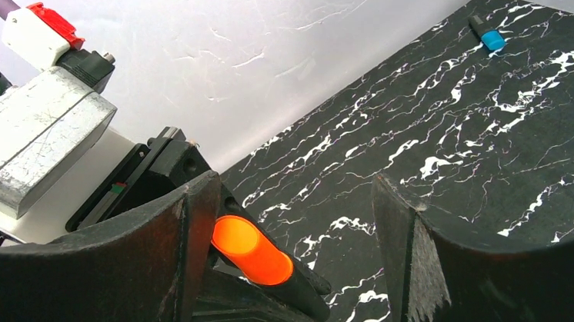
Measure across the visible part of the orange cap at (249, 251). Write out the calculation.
Physical size: about 1.7 cm
Opposite edges: (237, 266), (264, 236)
Size in pixels = sqrt((264 - 237)^2 + (266 - 236)^2) = 40 px
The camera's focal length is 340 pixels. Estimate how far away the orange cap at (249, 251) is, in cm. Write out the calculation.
Distance from the camera = focal length * physical size / size in pixels = 340 * 1.7 / 40 = 14.4 cm
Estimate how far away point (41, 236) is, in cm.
12.6
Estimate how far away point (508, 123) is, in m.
0.454
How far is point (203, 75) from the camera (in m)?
0.565
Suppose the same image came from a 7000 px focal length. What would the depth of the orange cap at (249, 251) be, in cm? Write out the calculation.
Distance from the camera = focal length * physical size / size in pixels = 7000 * 1.7 / 40 = 297.5 cm
